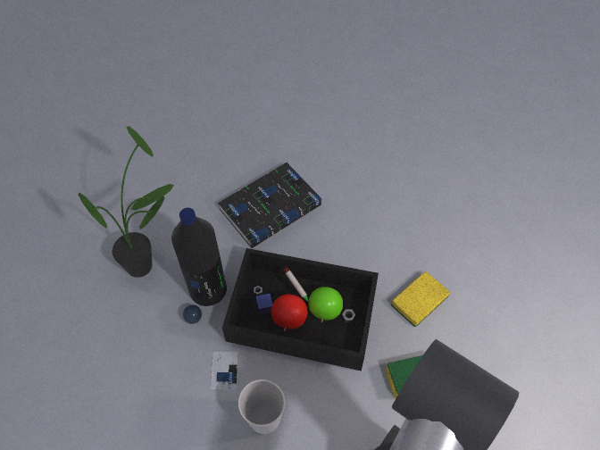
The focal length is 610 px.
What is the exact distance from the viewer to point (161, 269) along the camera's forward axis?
143.5 cm

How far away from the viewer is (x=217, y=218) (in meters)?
1.514

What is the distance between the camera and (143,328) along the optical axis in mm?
1352

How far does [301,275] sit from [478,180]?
529 mm

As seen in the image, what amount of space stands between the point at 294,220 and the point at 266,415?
481mm

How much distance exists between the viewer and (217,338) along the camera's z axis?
133.9 cm

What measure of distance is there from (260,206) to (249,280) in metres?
0.196

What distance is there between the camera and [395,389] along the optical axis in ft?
4.076

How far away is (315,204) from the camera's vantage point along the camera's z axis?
1514 millimetres

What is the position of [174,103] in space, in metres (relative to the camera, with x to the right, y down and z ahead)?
(-0.361, -0.350, 1.732)

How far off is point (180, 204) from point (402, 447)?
3.142 ft

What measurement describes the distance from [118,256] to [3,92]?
0.775 m

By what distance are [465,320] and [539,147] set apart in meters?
0.556

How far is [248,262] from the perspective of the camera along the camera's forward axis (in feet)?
4.545

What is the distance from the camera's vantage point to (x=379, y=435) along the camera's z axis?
4.033ft

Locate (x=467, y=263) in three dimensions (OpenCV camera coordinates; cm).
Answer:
(38.8, 9.1, 144.4)

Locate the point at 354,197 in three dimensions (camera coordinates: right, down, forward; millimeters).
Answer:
(135, -69, 1548)

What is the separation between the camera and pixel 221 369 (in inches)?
51.21
